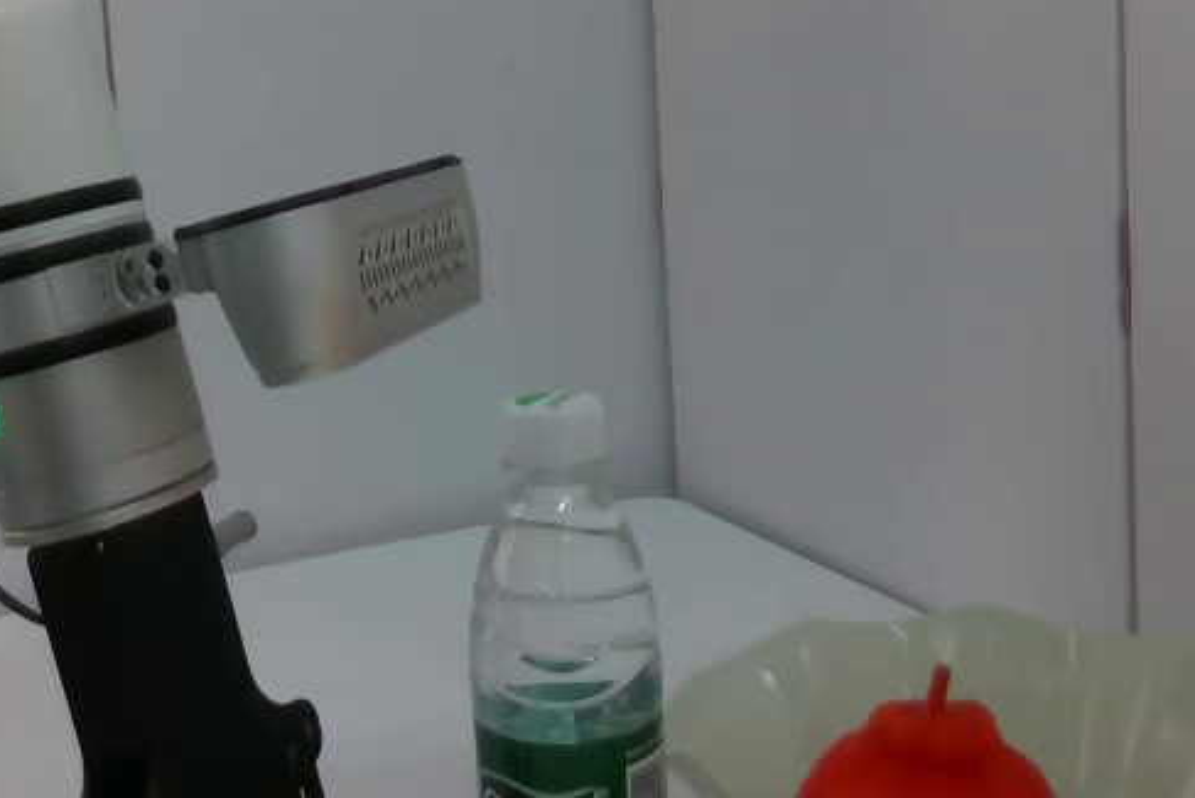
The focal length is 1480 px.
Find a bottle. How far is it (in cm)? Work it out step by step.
Pixel: (560, 627)
Opposite edges: (473, 601), (650, 594)
Span in the image = sqrt((650 - 473)^2 + (601 - 594)^2) = 177 px
Physical span ≈ 5.5 cm
Distance from the camera = focal length * physical span / span in the image = 1480 * 5.5 / 177 = 46.0 cm
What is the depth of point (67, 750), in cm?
64.5
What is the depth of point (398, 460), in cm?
92.2
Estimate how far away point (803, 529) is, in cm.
85.1
